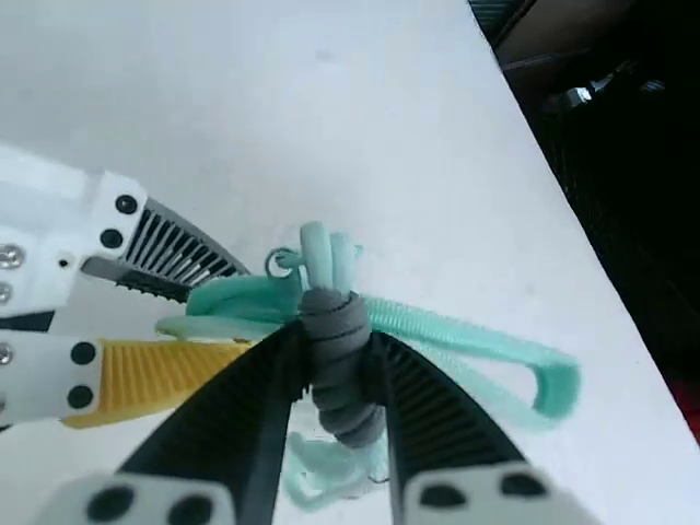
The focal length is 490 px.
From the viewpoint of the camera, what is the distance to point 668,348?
70.3cm

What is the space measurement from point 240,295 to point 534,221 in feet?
1.146

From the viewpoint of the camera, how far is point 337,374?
13.2cm

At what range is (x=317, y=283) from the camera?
0.462ft

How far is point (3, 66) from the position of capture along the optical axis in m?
0.321

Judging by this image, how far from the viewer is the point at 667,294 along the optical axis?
67.1 cm

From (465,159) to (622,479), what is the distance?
0.991 ft

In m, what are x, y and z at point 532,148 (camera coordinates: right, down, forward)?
(0.168, -0.113, 0.485)

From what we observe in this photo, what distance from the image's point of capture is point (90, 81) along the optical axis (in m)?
0.340

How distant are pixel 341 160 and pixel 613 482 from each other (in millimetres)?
343

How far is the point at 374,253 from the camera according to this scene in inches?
15.12

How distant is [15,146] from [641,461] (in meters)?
0.528

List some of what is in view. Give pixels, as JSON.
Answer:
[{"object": "green pouch", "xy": [459, 334]}]

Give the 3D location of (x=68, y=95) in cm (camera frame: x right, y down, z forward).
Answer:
(-19.6, -11.2, 33.1)

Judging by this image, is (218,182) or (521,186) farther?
(521,186)

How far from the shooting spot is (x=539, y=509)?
74 mm

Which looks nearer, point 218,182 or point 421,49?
point 218,182
